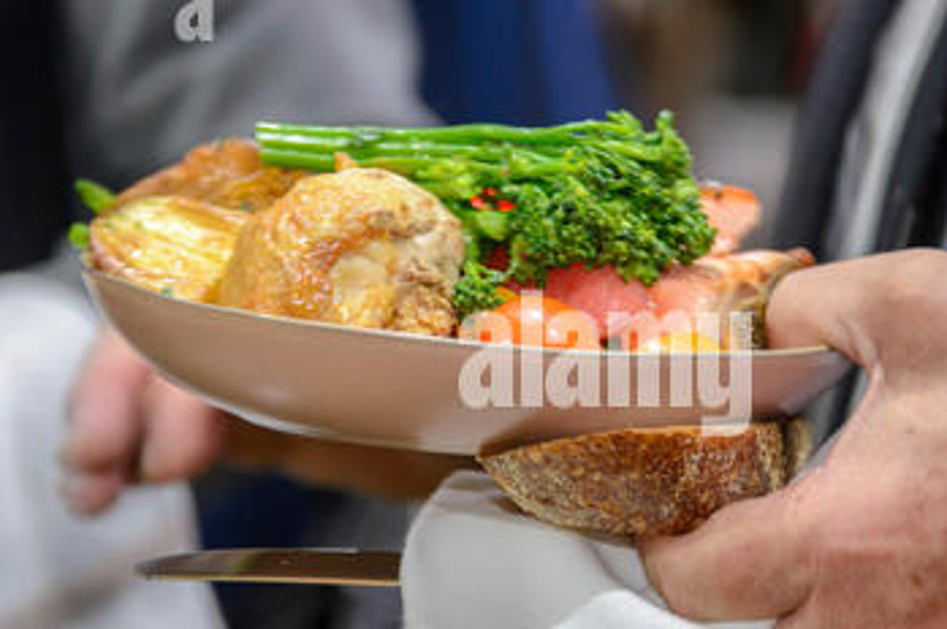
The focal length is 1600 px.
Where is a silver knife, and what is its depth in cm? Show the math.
Position in the image: (280, 567)
Endpoints: (137, 567), (400, 567)
Size in the image = 400 - 137 = 263 px
Actual size ~ 8.2 cm
Distance from the camera = focal length * actual size / size in the image = 1600 * 8.2 / 263 = 49.9 cm
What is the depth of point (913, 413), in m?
0.466
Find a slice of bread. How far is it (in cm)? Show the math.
Position in the image: (647, 475)
Endpoints: (503, 489), (807, 456)
Size in the image = sqrt((807 - 503)**2 + (489 - 456)**2) = 306 px
Actual size ~ 9.0 cm
Distance from the camera = focal length * actual size / size in the image = 1600 * 9.0 / 306 = 47.1 cm
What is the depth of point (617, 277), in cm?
47.8
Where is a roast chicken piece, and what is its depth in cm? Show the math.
Position in the image: (351, 256)
Endpoints: (234, 256), (462, 256)
Size in the image = 462 - 234 = 228 px
Actual size ~ 6.5 cm
Distance from the camera = focal length * actual size / size in the image = 1600 * 6.5 / 228 = 45.6 cm
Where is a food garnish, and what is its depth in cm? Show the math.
Position in the image: (535, 193)
Endpoints: (264, 150), (714, 231)
Size in the image = sqrt((714 - 264)**2 + (231 - 150)**2) = 457 px
Actual size ~ 13.8 cm
Distance from the camera = focal length * actual size / size in the image = 1600 * 13.8 / 457 = 48.3 cm
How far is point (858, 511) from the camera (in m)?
0.465
